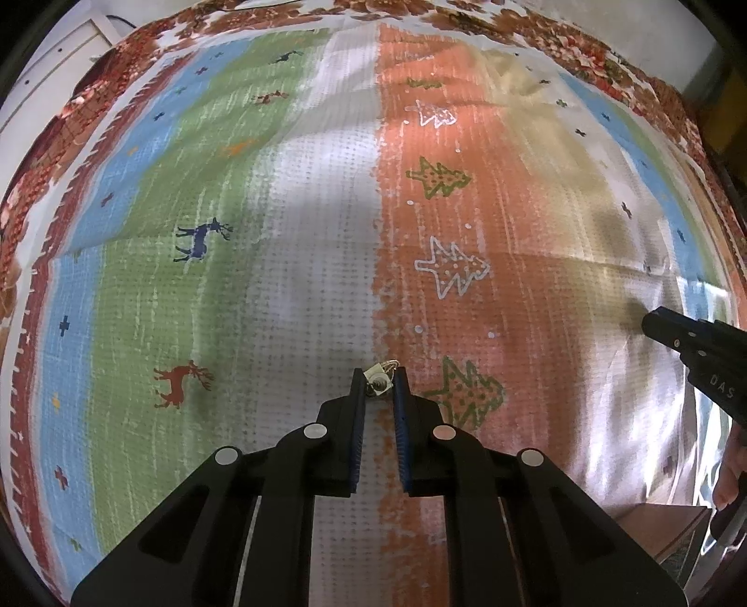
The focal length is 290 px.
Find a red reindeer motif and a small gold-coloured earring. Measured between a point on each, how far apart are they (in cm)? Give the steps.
Red reindeer motif: pixel (176, 384), depth ≈ 11.3 cm
Small gold-coloured earring: pixel (379, 378), depth ≈ 12.2 cm
Difference in the image plane ≈ 10.1 cm
Depth difference = 12.2 − 11.3 = 0.9 cm
Straight-line distance = √(difference in the image plane² + depth difference²) = √(10.1² + 0.9²) = 10.1 cm
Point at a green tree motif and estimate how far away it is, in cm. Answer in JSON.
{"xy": [467, 392], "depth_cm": 12.8}
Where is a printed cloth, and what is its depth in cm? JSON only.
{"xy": [327, 224], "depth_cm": 15.1}
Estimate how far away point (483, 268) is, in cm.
15.2
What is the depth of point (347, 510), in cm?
10.2
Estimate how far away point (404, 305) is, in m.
0.140
